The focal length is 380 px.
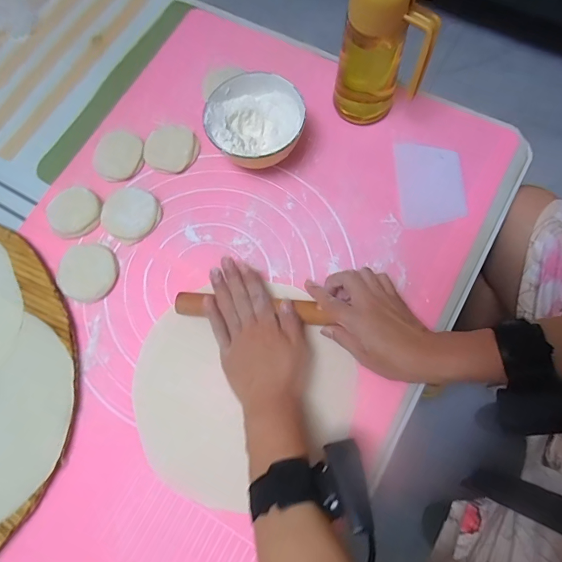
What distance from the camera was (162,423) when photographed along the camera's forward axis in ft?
1.369

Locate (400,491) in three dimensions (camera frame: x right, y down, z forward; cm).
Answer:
(27.3, 47.8, 86.7)

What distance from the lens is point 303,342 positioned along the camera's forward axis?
0.394 m

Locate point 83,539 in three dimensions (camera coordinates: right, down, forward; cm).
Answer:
(-20.1, 26.3, 38.7)

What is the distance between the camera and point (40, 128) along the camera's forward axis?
53.8cm

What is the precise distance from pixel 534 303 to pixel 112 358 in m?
0.502

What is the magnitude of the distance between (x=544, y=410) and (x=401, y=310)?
0.466ft

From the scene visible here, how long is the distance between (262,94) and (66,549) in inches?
21.38

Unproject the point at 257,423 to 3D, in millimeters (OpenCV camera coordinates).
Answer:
(-22, 130, 347)

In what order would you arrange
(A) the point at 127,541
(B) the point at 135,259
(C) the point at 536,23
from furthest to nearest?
(C) the point at 536,23, (B) the point at 135,259, (A) the point at 127,541

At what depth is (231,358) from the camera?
39.4cm

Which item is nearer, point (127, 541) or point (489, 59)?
point (127, 541)

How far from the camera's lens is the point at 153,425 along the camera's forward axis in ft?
1.369

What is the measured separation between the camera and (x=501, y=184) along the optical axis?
48.0cm

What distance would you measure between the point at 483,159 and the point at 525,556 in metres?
0.437

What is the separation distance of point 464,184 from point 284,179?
22.7 centimetres

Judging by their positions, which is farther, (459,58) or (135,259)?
(459,58)

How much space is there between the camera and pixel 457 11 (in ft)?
3.338

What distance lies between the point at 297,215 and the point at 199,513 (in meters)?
0.346

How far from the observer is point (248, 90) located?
1.535 ft

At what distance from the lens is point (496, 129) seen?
48.6 centimetres

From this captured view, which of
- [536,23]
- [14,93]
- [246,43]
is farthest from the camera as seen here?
[536,23]

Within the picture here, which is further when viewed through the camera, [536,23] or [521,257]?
[536,23]
